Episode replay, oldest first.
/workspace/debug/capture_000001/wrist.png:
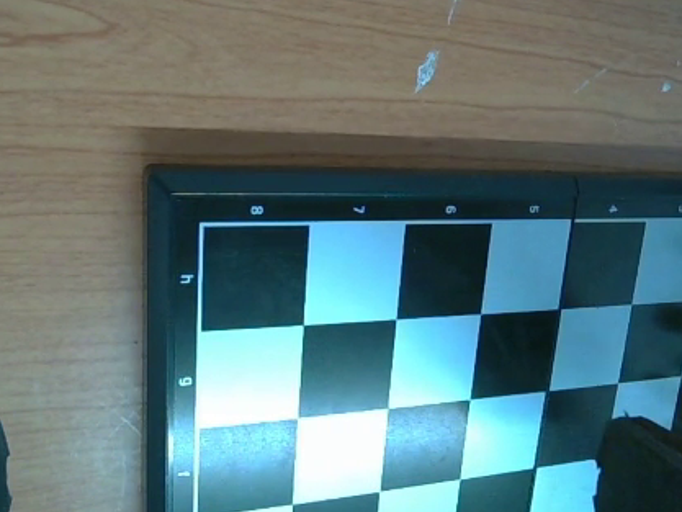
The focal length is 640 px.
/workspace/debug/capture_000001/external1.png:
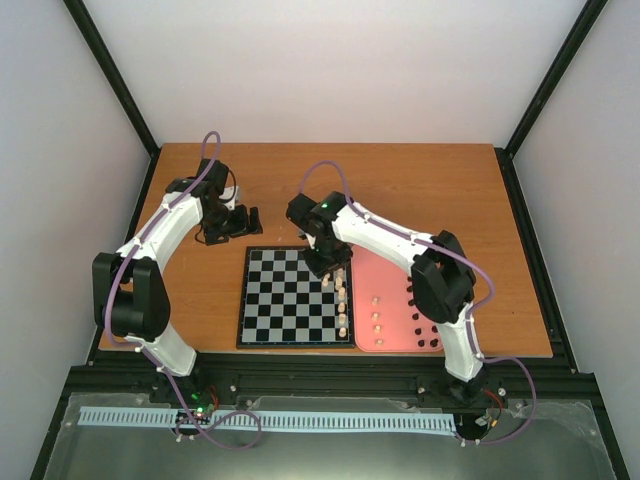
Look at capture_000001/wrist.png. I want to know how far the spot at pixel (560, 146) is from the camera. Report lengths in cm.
The depth of the spot at pixel (560, 146) is 23.5 centimeters.
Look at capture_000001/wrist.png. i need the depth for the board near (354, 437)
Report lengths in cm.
The board near (354, 437) appears at a camera distance of 21.7 centimeters.
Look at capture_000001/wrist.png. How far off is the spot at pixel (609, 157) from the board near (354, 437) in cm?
The spot at pixel (609, 157) lies at a distance from the board near (354, 437) of about 13.9 centimeters.
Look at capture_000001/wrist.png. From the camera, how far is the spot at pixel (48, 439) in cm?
The camera depth at the spot at pixel (48, 439) is 19.7 centimeters.
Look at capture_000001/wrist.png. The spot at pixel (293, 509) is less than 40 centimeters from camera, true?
yes
